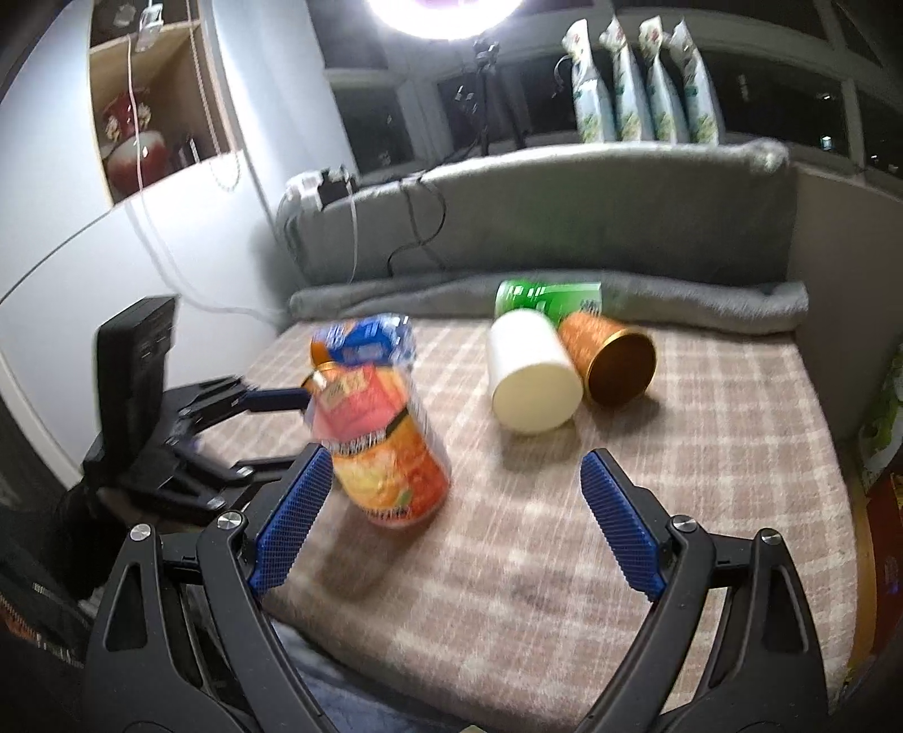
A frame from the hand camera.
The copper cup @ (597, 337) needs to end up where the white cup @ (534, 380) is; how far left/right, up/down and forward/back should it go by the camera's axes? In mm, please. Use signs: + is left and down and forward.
(57, 34, -11)
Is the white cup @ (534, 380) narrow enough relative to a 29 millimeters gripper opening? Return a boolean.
False
